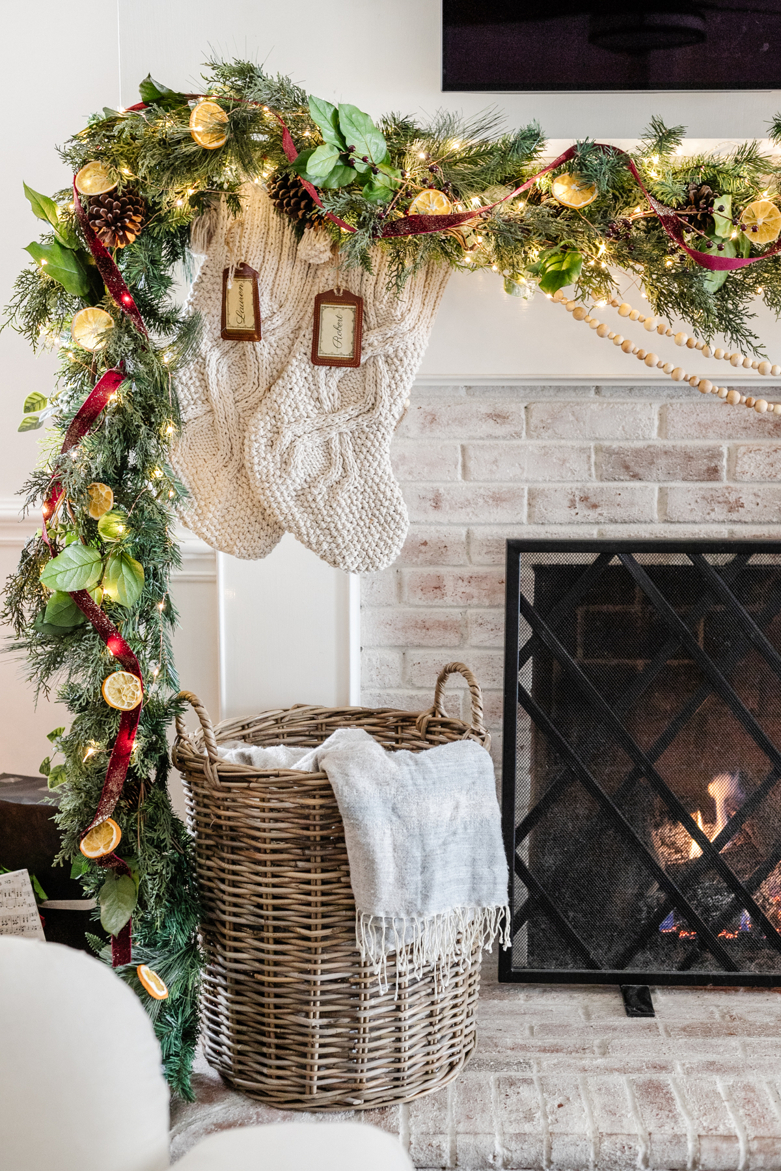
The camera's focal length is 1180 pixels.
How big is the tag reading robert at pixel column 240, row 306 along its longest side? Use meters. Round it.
Approximately 0.11m.

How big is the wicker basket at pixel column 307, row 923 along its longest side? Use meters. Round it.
Approximately 0.60m.

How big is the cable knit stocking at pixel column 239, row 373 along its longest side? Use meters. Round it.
Approximately 0.54m.

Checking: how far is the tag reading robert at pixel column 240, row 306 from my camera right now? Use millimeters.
The depth is 1762mm.

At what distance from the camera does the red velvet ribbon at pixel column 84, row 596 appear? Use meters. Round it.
I'd say 1.64m.

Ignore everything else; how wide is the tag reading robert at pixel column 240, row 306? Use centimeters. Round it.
Just about 5cm.

